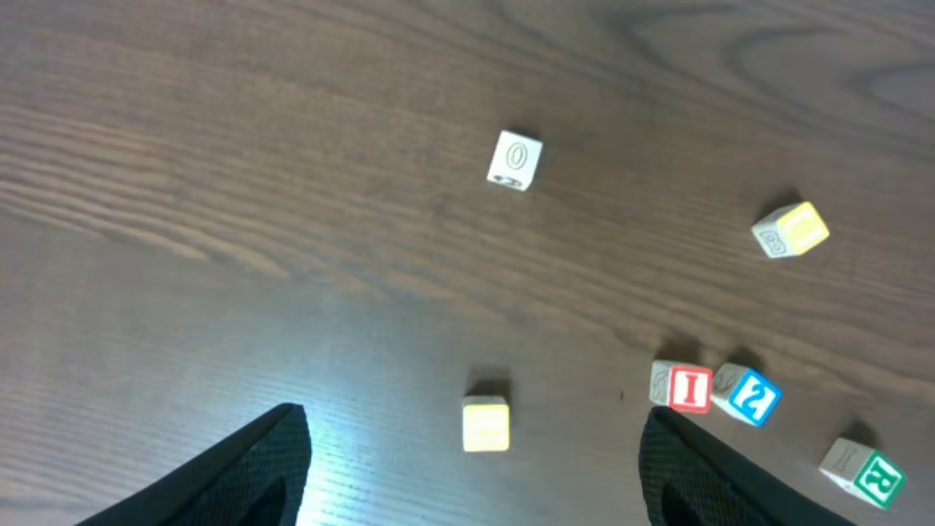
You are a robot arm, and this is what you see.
> whats the distance gripper tips -> the white cube @ x=517, y=152
(in mm)
261
